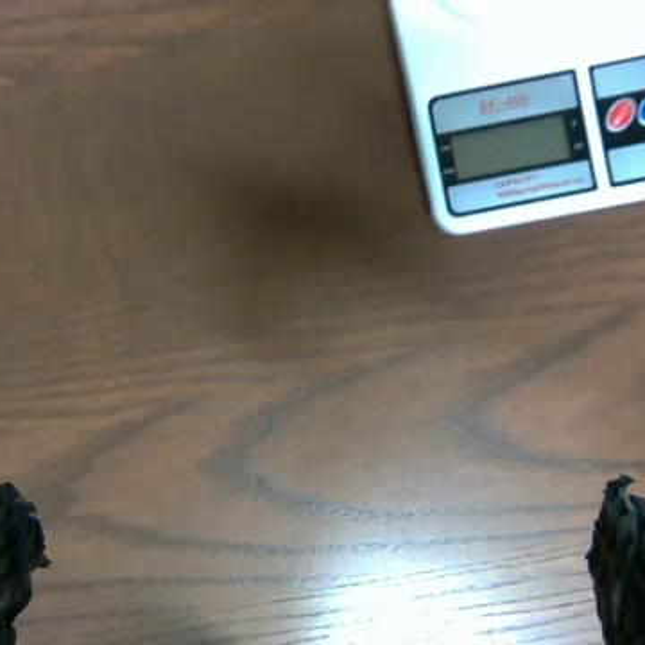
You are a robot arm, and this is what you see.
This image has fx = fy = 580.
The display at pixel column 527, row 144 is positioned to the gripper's right.
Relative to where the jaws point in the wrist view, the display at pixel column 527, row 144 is 3.0 centimetres up.
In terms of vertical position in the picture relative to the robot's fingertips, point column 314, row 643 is further down.
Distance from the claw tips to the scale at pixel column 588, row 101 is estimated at 24.3 centimetres.
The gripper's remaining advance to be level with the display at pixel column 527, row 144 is 19.9 centimetres.
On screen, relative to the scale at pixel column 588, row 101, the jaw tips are lower.
